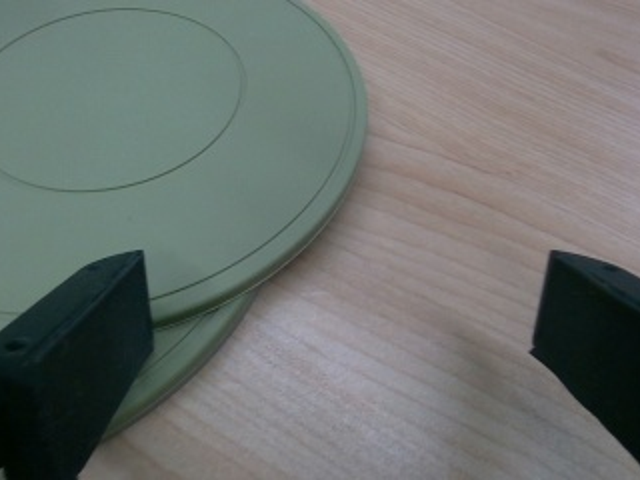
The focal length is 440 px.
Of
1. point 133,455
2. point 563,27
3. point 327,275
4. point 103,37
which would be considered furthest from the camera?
point 563,27

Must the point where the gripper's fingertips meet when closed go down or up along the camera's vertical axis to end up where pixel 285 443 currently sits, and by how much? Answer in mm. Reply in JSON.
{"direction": "down", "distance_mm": 41}

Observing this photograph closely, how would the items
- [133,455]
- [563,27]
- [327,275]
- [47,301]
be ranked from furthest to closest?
1. [563,27]
2. [327,275]
3. [133,455]
4. [47,301]

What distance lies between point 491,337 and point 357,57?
11.8 cm

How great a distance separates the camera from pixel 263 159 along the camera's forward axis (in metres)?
0.124

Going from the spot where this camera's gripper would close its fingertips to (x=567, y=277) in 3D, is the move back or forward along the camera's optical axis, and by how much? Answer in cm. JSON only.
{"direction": "back", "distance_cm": 3.3}

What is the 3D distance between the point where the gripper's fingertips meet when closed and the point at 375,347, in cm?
2.3

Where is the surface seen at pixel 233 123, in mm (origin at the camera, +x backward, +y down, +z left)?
(-130, -35, 26)

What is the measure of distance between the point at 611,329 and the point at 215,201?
91 mm

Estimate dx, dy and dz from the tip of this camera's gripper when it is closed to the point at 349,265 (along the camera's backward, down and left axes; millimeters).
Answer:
(-13, 1, -3)

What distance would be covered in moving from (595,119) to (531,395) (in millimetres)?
112

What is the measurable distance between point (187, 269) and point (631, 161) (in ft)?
0.506

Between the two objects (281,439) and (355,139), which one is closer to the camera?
(281,439)

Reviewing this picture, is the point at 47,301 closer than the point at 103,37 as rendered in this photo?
Yes

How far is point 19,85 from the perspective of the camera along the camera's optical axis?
0.131 m

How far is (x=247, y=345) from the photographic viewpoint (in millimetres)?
111

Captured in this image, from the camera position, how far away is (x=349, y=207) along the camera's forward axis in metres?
0.136

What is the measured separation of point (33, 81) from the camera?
0.132 m

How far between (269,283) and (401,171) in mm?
59

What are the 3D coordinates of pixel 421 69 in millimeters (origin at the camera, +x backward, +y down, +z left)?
(-172, -67, -40)

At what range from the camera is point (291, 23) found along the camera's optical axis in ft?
0.512

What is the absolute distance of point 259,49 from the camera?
147 millimetres

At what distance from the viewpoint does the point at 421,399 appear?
108 millimetres

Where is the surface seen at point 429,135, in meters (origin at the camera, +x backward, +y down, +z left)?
(-0.154, -0.037, -0.038)

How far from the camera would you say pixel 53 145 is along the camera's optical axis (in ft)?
0.396
